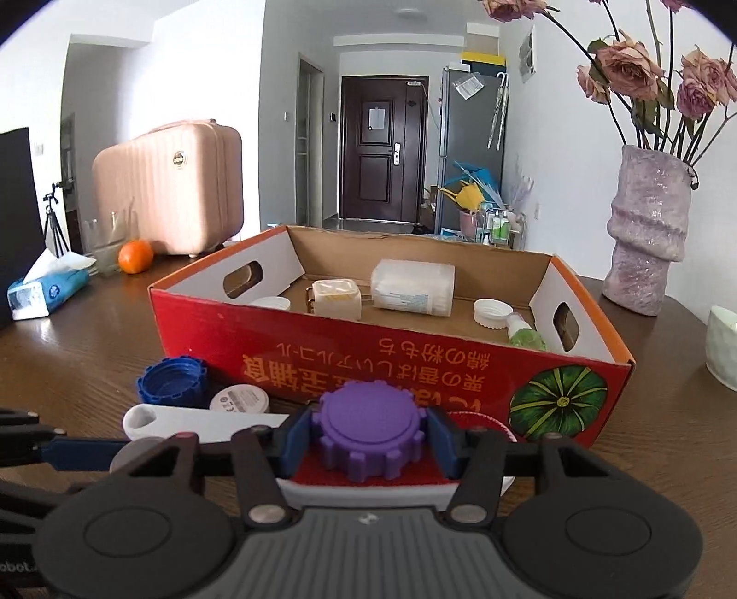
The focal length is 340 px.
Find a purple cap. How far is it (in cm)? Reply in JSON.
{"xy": [369, 431], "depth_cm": 12.8}
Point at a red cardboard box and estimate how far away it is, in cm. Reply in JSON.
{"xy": [323, 350], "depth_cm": 19.1}
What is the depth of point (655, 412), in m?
0.21
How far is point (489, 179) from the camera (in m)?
2.19
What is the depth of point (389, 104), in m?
3.75
